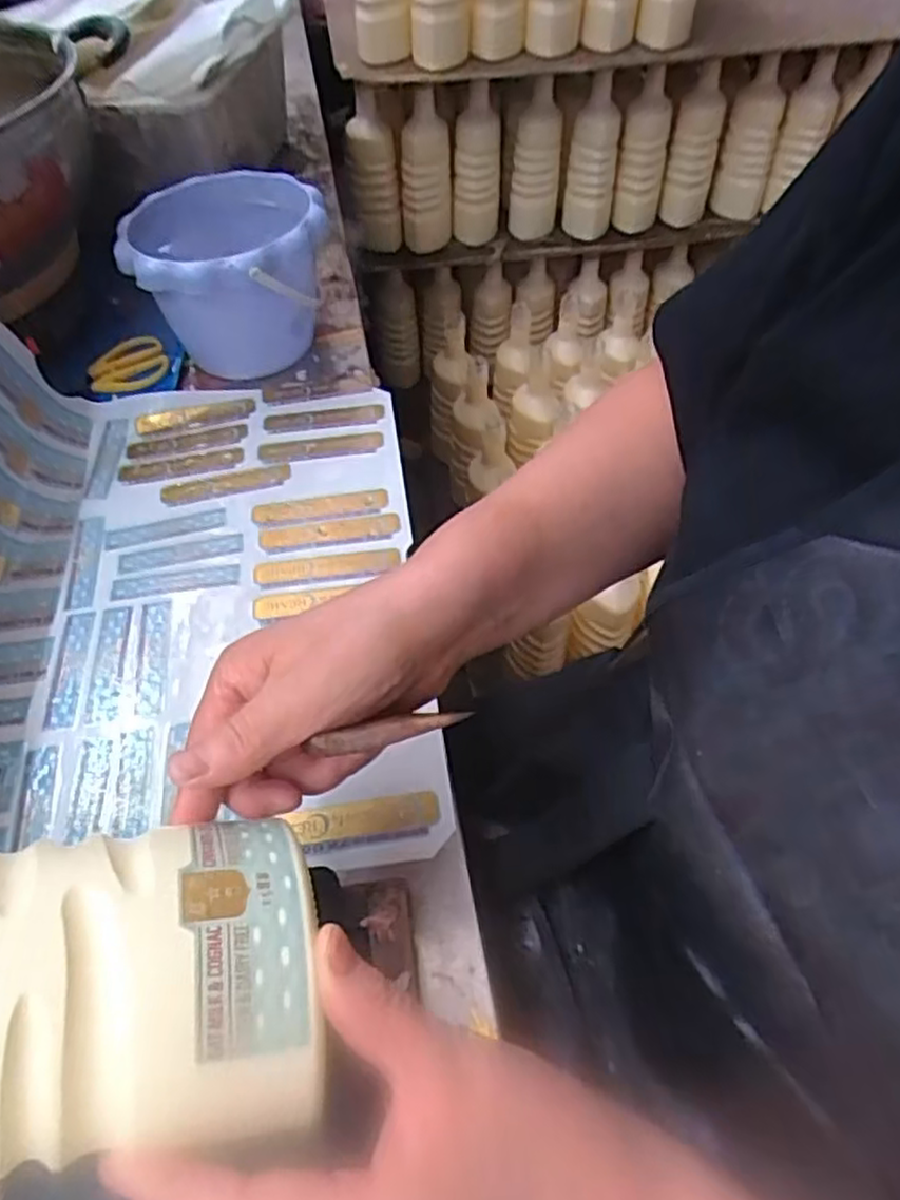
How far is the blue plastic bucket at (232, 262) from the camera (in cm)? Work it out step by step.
Endpoints: (114, 245), (322, 245)
Actual size ≈ 16.4 cm
Size in the image = 322 − 114 = 208 px
Focal length ≈ 770 px
Depth = focal length × actual size ÷ size in the image = 770 × 16.4 ÷ 208 = 60.7 cm
